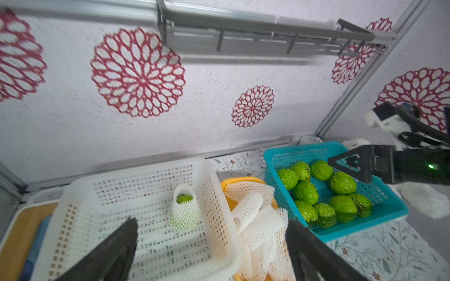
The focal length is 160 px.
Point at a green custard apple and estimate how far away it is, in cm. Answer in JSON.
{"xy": [343, 183], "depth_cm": 52.4}
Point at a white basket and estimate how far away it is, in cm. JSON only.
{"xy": [200, 254], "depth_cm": 38.4}
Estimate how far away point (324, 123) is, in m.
0.766
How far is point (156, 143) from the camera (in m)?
0.523
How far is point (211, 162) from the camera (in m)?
0.575
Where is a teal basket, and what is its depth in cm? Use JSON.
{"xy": [389, 208], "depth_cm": 46.1}
